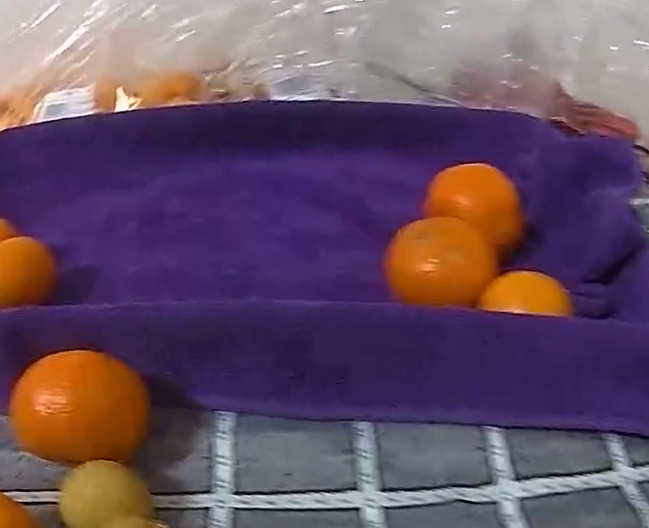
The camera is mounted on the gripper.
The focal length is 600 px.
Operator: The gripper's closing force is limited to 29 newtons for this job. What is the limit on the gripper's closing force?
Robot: The gripper's closing force is limited to 29 newtons.
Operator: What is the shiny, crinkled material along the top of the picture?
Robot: Clear plastic
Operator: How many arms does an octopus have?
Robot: Eight arms
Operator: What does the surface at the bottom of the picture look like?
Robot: Grey with white crossing lines
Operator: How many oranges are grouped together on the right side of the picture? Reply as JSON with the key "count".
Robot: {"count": 3}
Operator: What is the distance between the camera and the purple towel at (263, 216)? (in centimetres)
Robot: 28.8 cm
